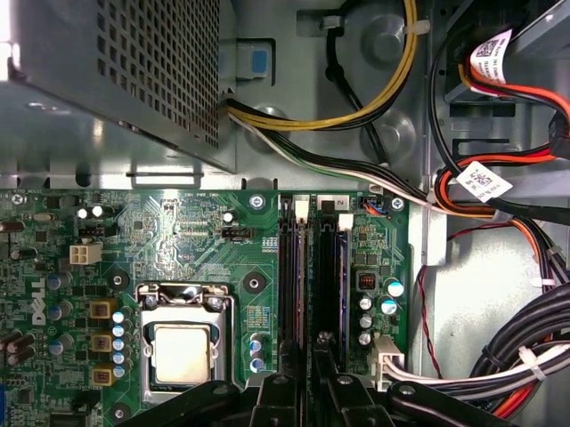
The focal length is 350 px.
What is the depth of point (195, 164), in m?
0.15
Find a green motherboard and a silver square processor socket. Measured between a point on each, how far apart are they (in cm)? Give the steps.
Green motherboard: pixel (87, 257), depth ~ 18.3 cm
Silver square processor socket: pixel (181, 346), depth ~ 18.6 cm
Difference across the image ~ 6.8 cm
Depth difference = 18.6 - 18.3 = 0.3 cm
Total distance = sqrt(difference across the image**2 + depth difference**2) = sqrt(6.8**2 + 0.3**2) = 6.8 cm
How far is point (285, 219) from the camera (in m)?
0.17
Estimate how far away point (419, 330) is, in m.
0.19
